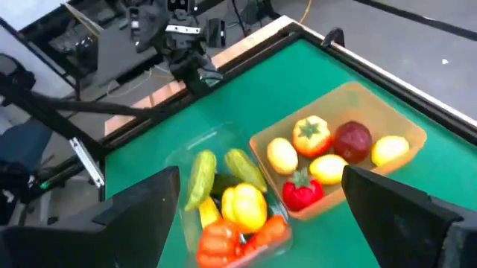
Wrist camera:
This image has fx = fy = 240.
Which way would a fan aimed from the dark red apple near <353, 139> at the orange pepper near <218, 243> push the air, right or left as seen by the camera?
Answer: left
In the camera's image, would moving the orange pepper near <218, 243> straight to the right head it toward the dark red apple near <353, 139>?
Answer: yes
